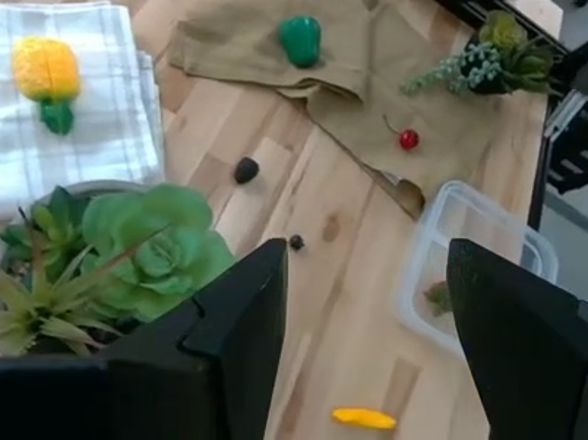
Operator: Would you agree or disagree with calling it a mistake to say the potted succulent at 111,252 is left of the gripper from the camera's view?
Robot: disagree
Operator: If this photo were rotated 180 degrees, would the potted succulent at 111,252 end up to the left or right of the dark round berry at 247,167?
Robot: right
